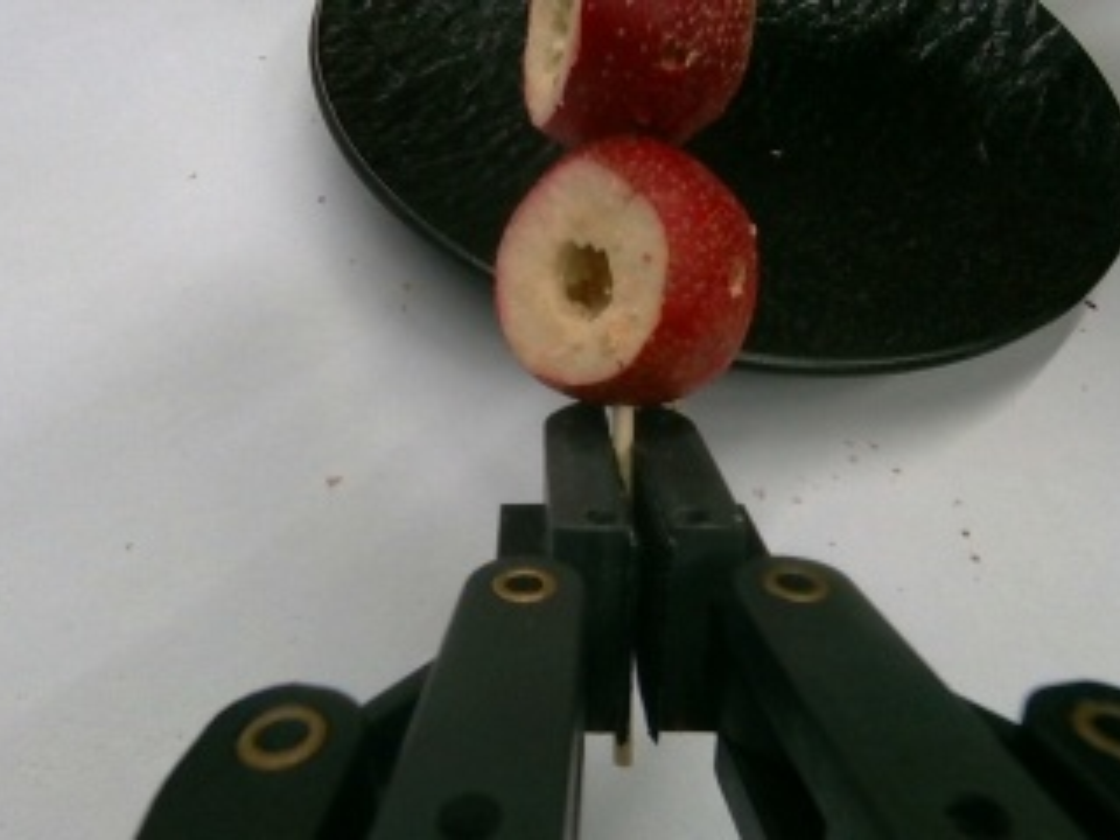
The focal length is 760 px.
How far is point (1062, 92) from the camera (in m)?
0.20
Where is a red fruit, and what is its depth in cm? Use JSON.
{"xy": [628, 257], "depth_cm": 8.0}
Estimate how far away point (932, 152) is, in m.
0.20
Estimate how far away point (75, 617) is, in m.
0.13
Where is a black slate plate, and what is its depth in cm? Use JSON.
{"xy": [922, 148], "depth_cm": 19.7}
